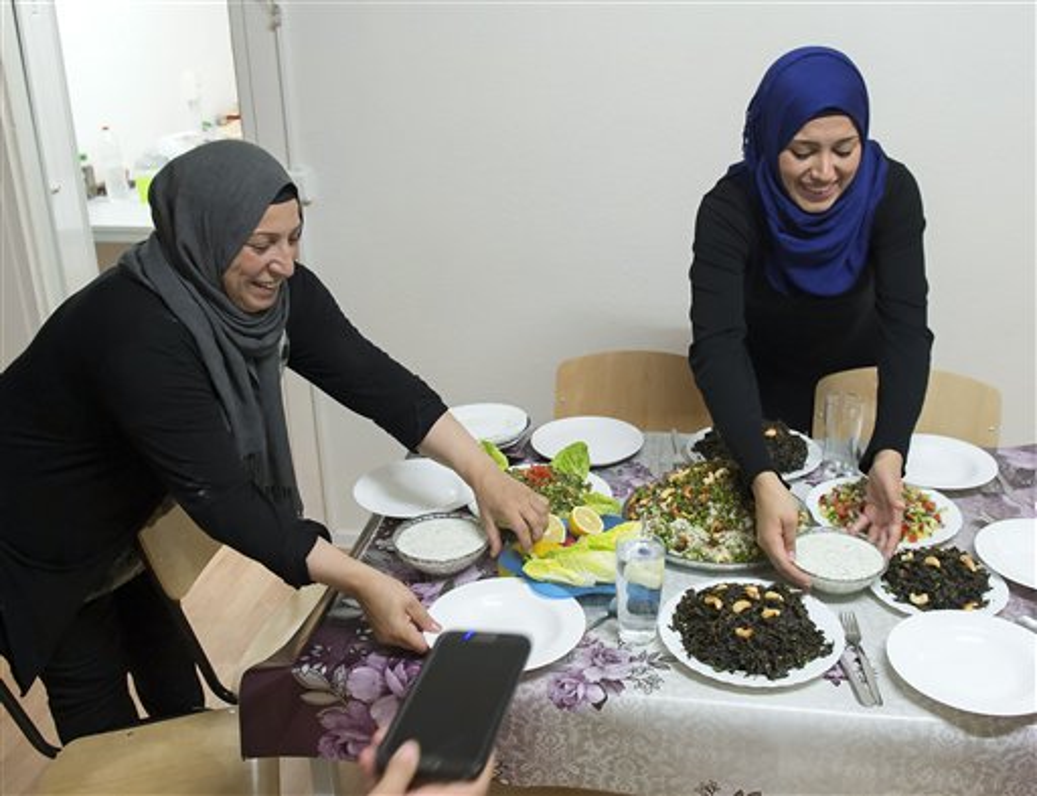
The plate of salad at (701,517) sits 2.4m from the camera.
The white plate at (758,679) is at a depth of 2.1m.
